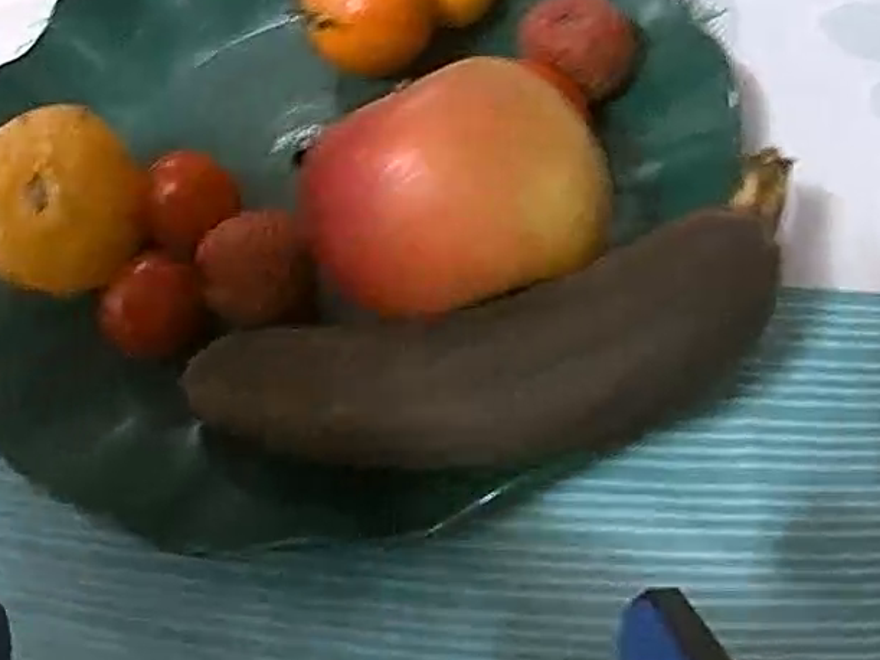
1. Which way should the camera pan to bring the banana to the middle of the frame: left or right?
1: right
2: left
1: right
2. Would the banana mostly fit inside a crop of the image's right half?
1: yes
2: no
1: yes
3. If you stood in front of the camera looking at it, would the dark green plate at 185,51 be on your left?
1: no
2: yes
1: no
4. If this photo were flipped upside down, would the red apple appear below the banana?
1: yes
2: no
1: yes
